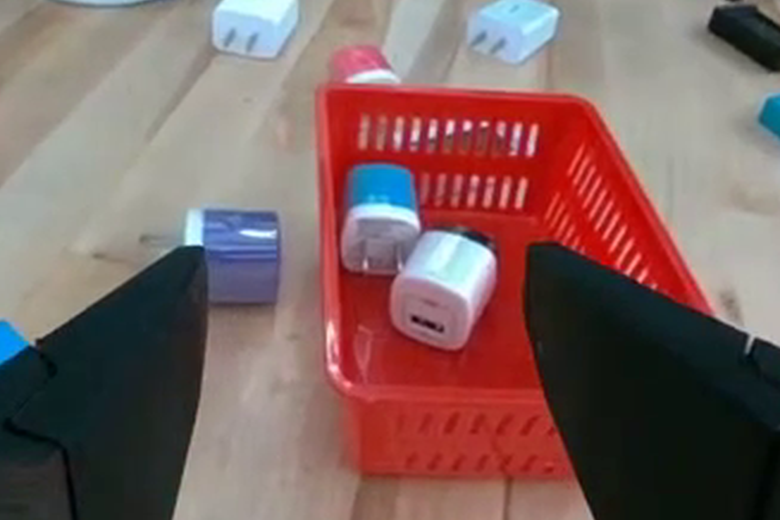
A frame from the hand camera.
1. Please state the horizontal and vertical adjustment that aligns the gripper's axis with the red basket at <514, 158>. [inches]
right by 2.9 in, down by 2.4 in
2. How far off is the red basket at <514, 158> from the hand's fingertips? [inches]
9.1 in
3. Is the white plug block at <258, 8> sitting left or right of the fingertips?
left
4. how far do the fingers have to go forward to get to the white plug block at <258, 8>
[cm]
34.4 cm
